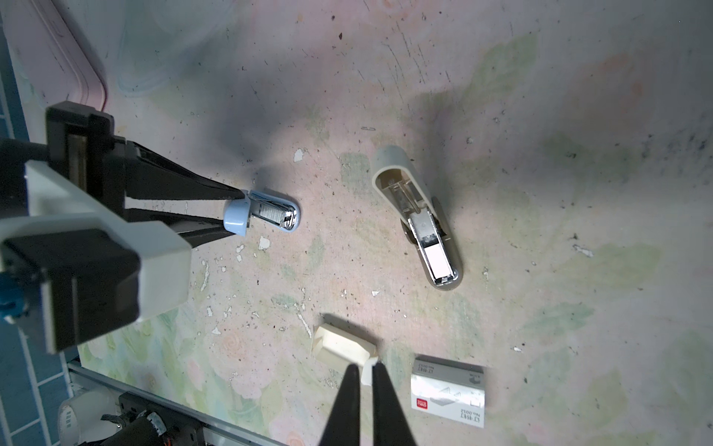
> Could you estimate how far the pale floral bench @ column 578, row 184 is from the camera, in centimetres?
Somewhere near 15.9 cm.
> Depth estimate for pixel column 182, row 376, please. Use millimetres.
Looks like 362 mm.
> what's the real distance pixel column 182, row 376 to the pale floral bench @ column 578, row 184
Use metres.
It's about 0.499 m.
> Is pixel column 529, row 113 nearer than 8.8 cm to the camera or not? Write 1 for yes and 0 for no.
0
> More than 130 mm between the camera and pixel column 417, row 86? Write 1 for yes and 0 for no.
1
